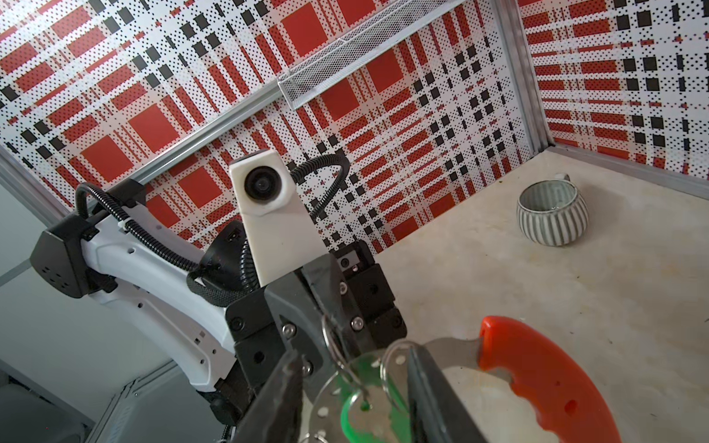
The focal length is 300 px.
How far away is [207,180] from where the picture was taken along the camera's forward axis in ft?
2.207

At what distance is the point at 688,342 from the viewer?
0.344 metres

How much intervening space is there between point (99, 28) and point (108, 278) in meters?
0.463

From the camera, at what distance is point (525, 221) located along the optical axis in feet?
1.707

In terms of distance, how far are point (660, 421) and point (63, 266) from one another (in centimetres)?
63.2

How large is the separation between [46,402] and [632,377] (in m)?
1.366

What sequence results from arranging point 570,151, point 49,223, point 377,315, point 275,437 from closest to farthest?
point 275,437 → point 377,315 → point 49,223 → point 570,151

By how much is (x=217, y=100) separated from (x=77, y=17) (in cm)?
25.4

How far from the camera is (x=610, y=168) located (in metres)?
0.601

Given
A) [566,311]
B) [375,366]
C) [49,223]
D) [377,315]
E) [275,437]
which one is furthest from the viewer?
[49,223]

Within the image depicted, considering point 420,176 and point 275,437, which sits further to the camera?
point 420,176

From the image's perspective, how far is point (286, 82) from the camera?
1.906ft

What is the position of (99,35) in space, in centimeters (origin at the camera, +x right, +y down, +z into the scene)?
(-46.8, -31.8, 53.1)

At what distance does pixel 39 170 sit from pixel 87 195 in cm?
41.9

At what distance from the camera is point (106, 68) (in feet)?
1.814

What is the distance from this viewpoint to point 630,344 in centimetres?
36.9

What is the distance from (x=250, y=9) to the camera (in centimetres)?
55.9

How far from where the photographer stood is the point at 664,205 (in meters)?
0.476

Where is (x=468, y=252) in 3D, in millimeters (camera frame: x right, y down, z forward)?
(226, 56, 606)

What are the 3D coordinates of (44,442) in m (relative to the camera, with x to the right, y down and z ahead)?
(-0.949, 0.628, 0.955)

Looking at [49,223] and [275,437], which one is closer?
[275,437]

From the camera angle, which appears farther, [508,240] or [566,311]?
[508,240]

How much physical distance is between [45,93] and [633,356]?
3.258 ft
